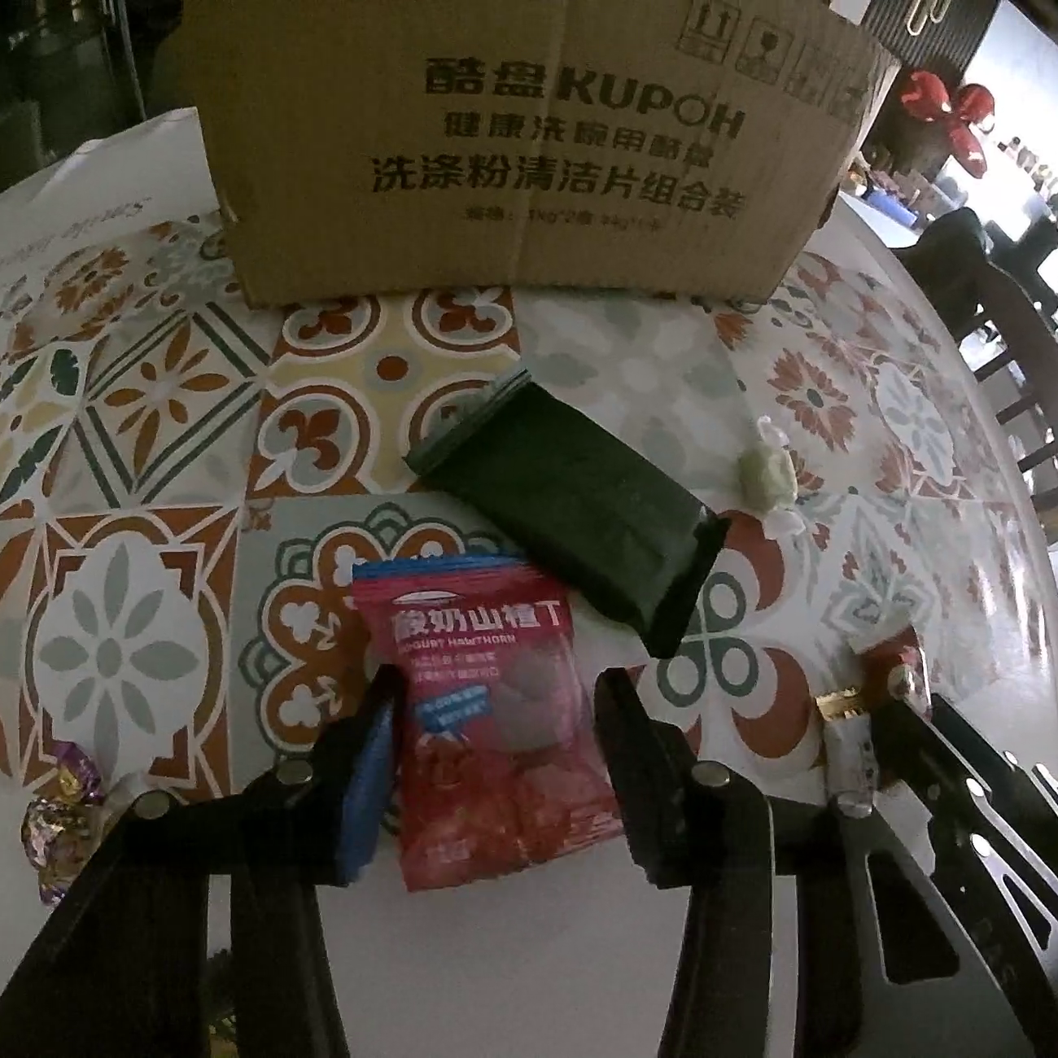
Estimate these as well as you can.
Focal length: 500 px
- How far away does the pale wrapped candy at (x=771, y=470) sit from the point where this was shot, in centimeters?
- 15.5 centimeters
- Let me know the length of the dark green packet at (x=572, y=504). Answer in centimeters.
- 8.9 centimeters
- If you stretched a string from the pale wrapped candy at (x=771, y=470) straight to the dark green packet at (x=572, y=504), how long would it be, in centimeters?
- 7.8 centimeters
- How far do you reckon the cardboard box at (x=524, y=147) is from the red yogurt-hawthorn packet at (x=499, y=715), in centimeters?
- 16.3 centimeters
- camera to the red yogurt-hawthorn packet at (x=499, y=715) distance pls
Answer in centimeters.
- 11.1 centimeters
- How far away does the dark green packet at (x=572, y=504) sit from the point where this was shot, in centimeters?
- 14.0 centimeters
